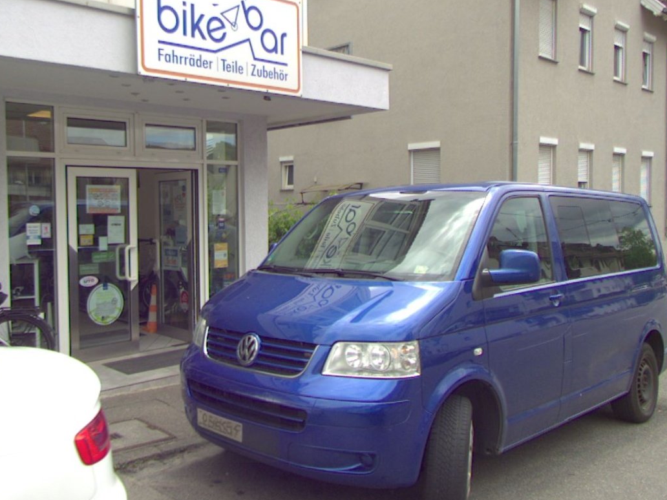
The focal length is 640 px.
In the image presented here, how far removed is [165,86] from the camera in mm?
6317

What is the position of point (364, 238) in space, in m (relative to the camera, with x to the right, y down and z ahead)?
(0.26, -0.10, 5.70)

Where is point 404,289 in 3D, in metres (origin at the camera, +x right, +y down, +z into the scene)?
(0.38, 0.21, 3.66)

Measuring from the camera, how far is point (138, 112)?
7031 mm

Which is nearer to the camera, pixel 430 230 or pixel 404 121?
pixel 430 230

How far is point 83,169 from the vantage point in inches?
259

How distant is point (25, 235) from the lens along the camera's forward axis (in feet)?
20.1

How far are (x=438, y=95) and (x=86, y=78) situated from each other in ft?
30.2

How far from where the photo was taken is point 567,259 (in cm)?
470

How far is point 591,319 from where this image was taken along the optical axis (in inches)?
193

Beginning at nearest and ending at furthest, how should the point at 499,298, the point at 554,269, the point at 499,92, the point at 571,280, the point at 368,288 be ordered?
the point at 368,288
the point at 499,298
the point at 554,269
the point at 571,280
the point at 499,92

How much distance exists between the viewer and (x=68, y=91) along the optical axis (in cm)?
627

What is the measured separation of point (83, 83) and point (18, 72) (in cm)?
72

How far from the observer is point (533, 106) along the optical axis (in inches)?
523

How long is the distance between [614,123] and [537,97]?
3908 millimetres

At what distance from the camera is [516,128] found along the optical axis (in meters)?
12.8

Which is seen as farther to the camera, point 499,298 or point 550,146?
point 550,146

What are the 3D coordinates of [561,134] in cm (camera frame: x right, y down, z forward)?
(468, -234, 1431)

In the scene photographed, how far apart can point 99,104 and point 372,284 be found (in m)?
4.34

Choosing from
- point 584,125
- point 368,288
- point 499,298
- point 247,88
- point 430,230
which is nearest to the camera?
point 368,288

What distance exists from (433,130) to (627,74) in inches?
249

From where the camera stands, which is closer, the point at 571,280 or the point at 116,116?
the point at 571,280

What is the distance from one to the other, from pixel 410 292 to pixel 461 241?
61 cm
